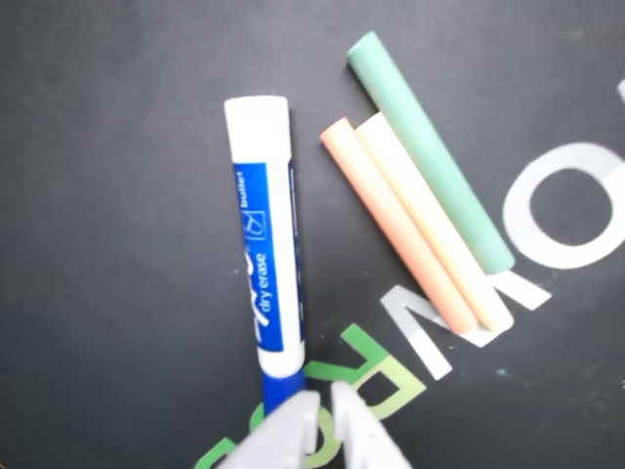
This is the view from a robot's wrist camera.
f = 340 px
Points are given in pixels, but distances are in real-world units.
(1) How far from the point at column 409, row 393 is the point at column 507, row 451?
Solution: 2 in
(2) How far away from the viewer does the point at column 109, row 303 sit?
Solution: 5 in
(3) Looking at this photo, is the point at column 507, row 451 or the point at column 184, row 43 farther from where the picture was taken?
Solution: The point at column 507, row 451
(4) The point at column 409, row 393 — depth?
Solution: 5 in
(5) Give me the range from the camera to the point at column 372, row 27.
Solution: 4 in
